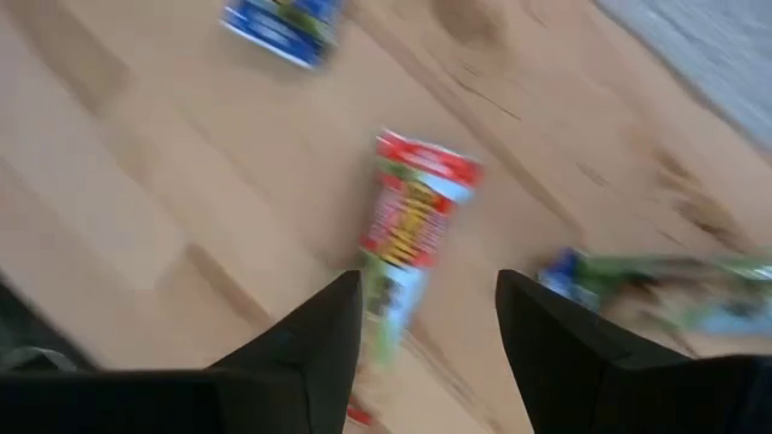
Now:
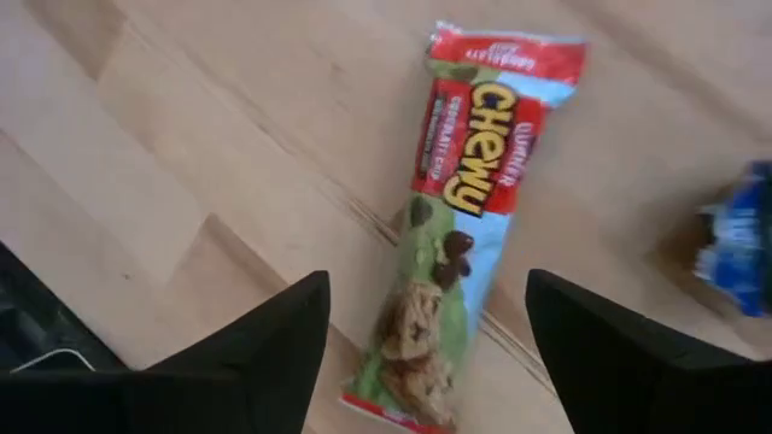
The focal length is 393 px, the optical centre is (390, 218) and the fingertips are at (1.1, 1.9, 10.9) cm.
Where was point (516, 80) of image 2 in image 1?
[435, 181]
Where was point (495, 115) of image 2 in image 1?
[418, 203]
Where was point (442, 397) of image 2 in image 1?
[372, 392]
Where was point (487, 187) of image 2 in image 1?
[412, 251]
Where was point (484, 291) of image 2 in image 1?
[407, 318]
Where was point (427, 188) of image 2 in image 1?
[370, 248]
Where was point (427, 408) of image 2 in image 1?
[361, 399]
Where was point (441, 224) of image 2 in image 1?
[379, 272]
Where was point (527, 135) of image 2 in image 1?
[439, 220]
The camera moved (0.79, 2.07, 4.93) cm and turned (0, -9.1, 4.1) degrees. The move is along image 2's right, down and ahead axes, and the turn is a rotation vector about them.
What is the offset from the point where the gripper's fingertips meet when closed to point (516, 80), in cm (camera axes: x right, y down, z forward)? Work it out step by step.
In image 1: (435, 181)
Lens distortion: small
With the camera's turn undone = (435, 181) rotated by (0, 9.1, -4.1) degrees = (497, 174)
Parallax in y = 174 - 80 = 94 px
Pixels from centre = 174 - 218 = -44 px
Depth = (focal length × move down - pixels from centre × move ahead) / parallax = (393 × 2.07 - (-44) × 4.93) / 94 = (813.51 - (-216.92)) / 94 = 1030.43 / 94 = 11.0 cm
Right of the camera = (x - centre x) × depth / focal length = (516 - 390) × 11.0 / 393 = 3.5 cm
Down from the camera = (y - centre y) × depth / focal length = (80 - 218) × 11.0 / 393 = -3.9 cm
From the fingertips = (right, down, depth) - fingertips = (3.5, -3.9, 11.0) - (1.1, 1.9, 10.9) = (2.4, -5.8, 0.1) cm
Is that point where the fingertips would close? no
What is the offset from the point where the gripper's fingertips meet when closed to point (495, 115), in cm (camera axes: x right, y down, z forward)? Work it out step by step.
In image 1: (418, 203)
Lens distortion: small
With the camera's turn undone = (418, 203) rotated by (0, 9.1, -4.1) degrees = (481, 198)
Parallax in y = 198 - 115 = 83 px
Pixels from centre = 198 - 218 = -20 px
Depth = (focal length × move down - pixels from centre × move ahead) / parallax = (393 × 2.07 - (-20) × 4.93) / 83 = (813.51 - (-98.6)) / 83 = 912.11 / 83 = 11.0 cm
Right of the camera = (x - centre x) × depth / focal length = (495 - 390) × 11.0 / 393 = 2.9 cm
Down from the camera = (y - centre y) × depth / focal length = (115 - 218) × 11.0 / 393 = -2.9 cm
From the fingertips = (right, down, depth) - fingertips = (2.9, -2.9, 11.0) - (1.1, 1.9, 10.9) = (1.8, -4.8, 0.1) cm
Is that point where the fingertips would close? no
